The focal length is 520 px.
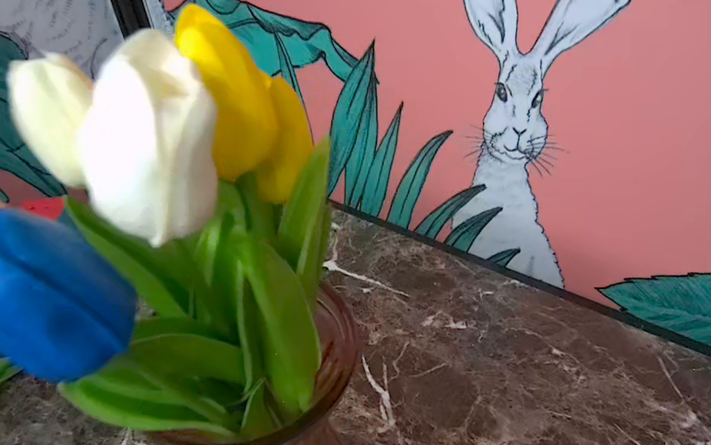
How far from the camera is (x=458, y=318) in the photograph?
515 mm

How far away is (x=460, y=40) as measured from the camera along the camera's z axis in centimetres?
51.7

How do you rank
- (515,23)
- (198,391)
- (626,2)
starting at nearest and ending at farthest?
(198,391) → (626,2) → (515,23)

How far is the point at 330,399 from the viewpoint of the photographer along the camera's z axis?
0.20 m

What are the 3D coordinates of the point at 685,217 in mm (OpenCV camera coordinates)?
(296, -2, 461)

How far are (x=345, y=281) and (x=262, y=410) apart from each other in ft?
1.21

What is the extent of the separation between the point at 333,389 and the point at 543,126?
383 millimetres

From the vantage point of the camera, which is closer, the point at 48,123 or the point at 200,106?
the point at 200,106

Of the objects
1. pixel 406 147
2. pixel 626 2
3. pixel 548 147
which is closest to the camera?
pixel 626 2

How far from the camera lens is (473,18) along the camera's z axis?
49.9 centimetres

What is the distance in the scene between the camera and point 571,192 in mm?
516

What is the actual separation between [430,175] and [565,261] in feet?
0.57

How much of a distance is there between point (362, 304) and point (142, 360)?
1.259 feet

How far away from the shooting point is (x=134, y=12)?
0.76m

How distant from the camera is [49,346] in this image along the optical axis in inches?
4.90

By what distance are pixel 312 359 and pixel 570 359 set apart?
1.132 ft

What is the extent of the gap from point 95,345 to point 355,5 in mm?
499

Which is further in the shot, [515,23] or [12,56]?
[12,56]

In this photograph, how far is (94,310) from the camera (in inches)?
5.07

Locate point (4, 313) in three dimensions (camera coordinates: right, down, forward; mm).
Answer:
(-79, 20, 120)

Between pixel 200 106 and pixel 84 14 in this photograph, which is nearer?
pixel 200 106

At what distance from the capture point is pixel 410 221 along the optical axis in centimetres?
66.0

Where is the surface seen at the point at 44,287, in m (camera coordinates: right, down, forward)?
(-0.071, 0.015, 0.121)
